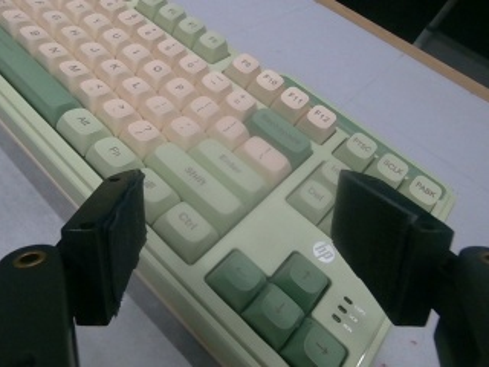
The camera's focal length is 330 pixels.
Relative to the darker green space bar, is the camera's pointing error a leftward one?
no

When the darker green space bar is spotted after the Ctrl key at (184, 228) during a straight side-to-side glance across the photo, toward which side, right or left, is the glance moving?
left

